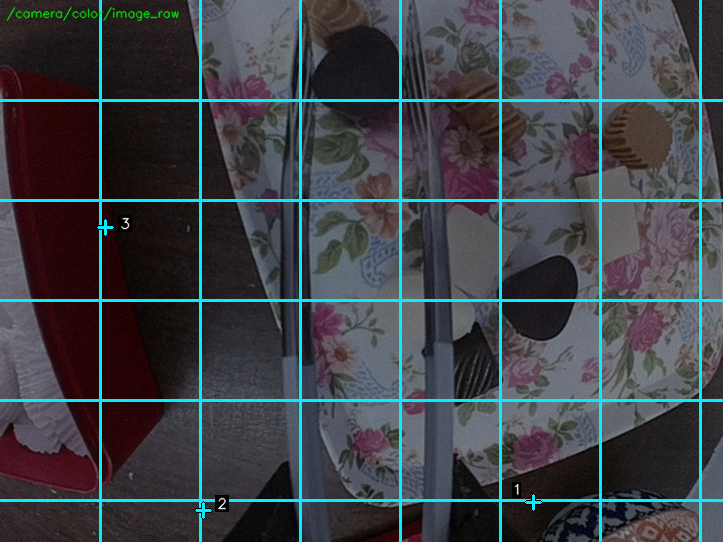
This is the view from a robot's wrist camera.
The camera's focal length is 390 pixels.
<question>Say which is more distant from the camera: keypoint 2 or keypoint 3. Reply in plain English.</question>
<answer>Between keypoint 2 and keypoint 3, the greater distance from the camera belongs to keypoint 2.</answer>
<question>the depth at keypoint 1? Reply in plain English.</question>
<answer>The estimated depth of keypoint 1 from the camera is 7.3 inches.</answer>
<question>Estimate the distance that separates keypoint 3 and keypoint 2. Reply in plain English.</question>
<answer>Keypoint 2 lies at a distance from keypoint 3 of about 6.6 inches.</answer>
